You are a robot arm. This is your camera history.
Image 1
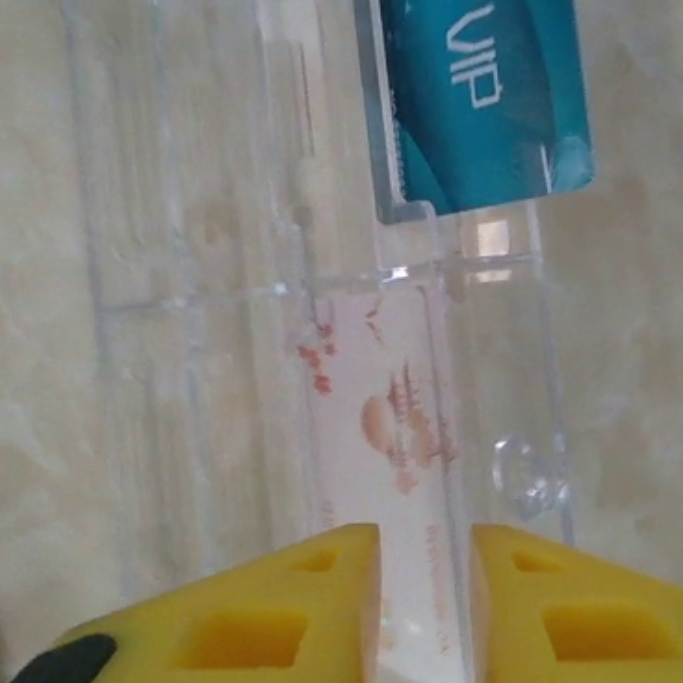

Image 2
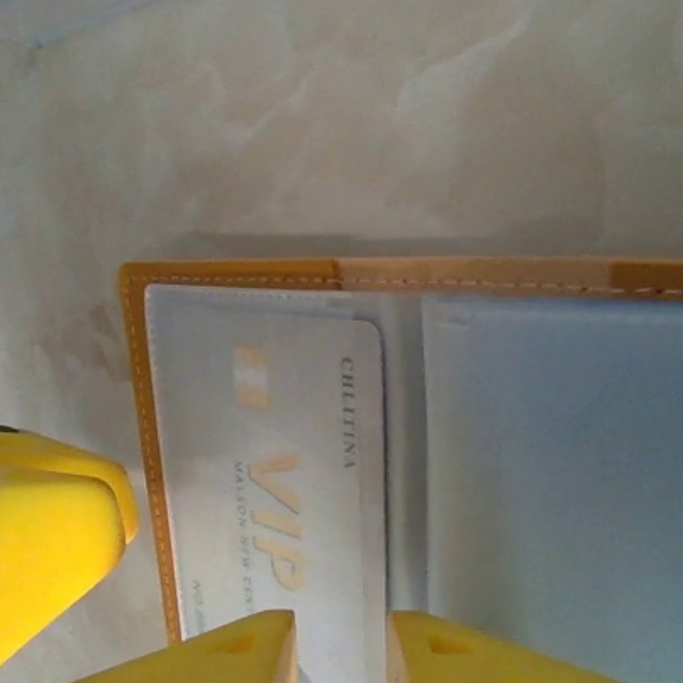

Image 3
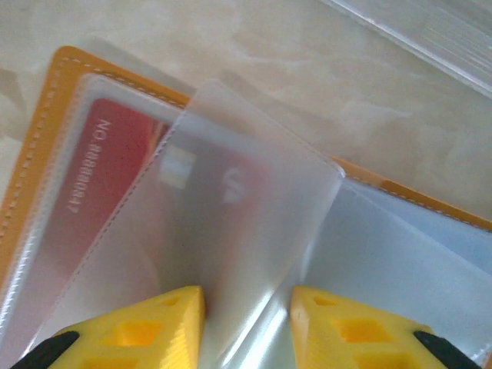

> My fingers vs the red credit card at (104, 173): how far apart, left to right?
Roughly 4.1 cm to the left.
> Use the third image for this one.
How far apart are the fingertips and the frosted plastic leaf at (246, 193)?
Estimated at 3.5 cm.
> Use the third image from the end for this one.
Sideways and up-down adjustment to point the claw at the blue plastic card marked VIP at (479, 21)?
It needs 1.2 cm to the right and 5.6 cm up.
